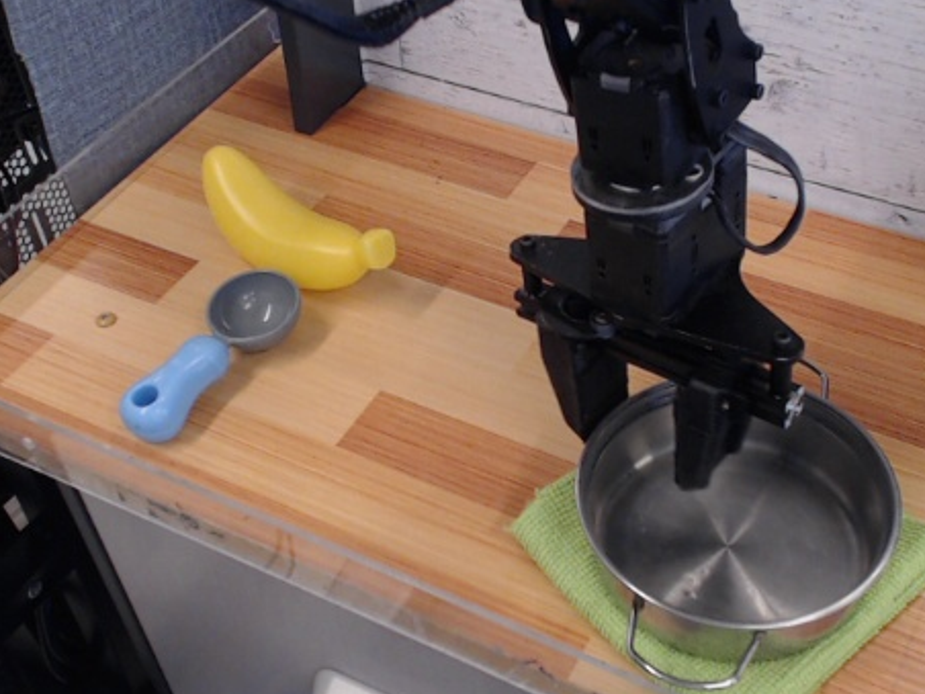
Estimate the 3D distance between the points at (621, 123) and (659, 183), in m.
0.02
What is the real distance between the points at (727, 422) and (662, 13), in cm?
13.4
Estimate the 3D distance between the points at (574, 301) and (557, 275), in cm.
1.2
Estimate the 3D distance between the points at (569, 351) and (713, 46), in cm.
11.3
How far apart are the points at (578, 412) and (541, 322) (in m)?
0.04
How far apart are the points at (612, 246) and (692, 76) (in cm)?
6.4
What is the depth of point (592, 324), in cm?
39.5
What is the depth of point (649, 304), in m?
0.36
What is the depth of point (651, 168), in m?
0.33
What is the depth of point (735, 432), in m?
0.40
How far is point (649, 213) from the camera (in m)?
0.33
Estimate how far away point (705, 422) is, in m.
0.37
